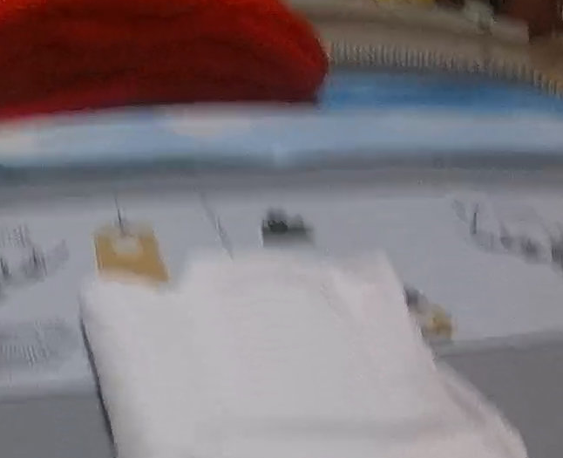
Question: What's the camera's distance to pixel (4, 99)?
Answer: 895 millimetres

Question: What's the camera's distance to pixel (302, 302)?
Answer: 460 millimetres

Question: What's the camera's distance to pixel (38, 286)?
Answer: 537 millimetres

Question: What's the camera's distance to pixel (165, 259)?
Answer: 600 millimetres

